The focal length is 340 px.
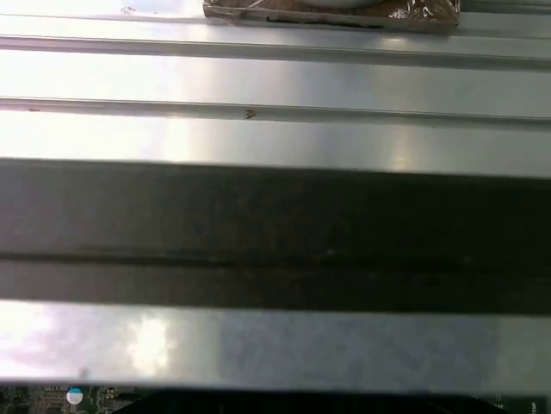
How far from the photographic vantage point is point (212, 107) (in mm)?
211

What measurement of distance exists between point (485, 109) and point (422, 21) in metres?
0.067

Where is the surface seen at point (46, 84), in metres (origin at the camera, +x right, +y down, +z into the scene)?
(-0.140, -0.077, 0.208)

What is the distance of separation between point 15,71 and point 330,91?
194mm

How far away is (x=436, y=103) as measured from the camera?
0.210 metres

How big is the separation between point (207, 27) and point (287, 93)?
0.067 meters

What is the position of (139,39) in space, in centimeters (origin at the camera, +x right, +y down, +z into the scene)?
(-8.4, -10.8, 21.3)

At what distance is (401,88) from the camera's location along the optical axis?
0.693 ft

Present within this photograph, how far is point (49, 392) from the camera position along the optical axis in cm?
16.8

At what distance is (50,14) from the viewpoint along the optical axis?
214mm

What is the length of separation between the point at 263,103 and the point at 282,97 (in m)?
0.012

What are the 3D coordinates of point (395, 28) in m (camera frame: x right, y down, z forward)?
(0.077, -0.115, 0.213)

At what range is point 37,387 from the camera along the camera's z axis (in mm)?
168

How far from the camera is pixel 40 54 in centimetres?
21.0

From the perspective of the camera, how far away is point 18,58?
20.9 centimetres

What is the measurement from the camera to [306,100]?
0.210m

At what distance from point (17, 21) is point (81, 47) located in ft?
0.139

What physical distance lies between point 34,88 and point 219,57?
115mm
